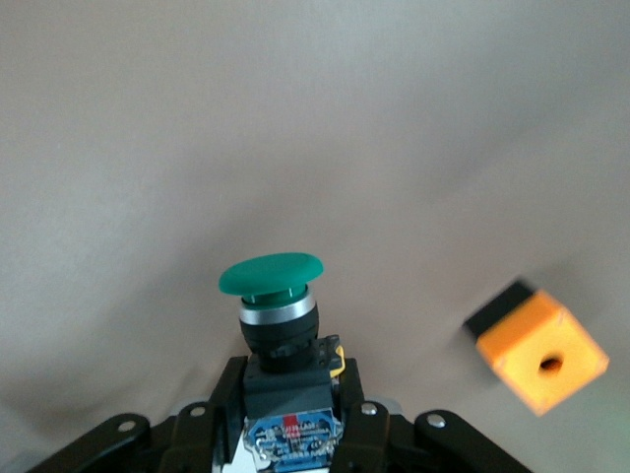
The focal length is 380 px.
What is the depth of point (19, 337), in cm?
34.7
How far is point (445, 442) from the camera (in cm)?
9.8
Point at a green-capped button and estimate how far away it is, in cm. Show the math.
Pixel: (272, 280)
Edge pixels: (218, 284), (317, 276)
Size in pixels = sqrt((317 - 218)**2 + (284 - 276)**2) = 99 px
Physical size ~ 3.6 cm
Distance = focal length * physical size / size in pixels = 380 * 3.6 / 99 = 13.8 cm
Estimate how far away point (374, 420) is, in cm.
11.0
